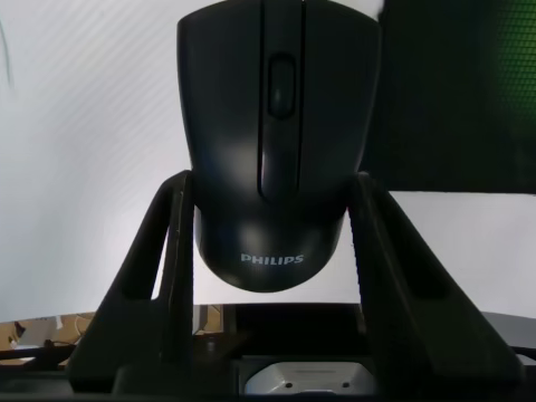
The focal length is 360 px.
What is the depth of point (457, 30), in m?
0.208
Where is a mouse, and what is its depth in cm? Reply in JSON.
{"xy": [280, 56], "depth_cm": 9.6}
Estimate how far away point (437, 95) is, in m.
0.227
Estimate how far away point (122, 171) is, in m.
0.241
